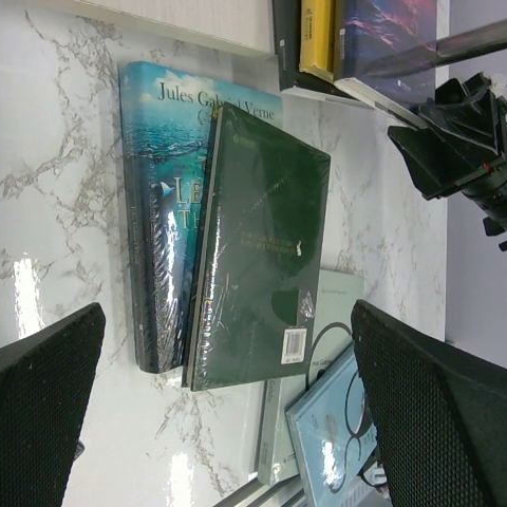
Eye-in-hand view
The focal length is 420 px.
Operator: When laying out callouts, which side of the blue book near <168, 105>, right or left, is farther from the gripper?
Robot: left
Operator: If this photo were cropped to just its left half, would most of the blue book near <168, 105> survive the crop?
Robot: yes
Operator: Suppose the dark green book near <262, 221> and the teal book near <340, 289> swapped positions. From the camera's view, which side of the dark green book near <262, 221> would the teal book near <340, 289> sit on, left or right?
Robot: left
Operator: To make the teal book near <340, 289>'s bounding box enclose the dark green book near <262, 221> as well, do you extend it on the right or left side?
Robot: left
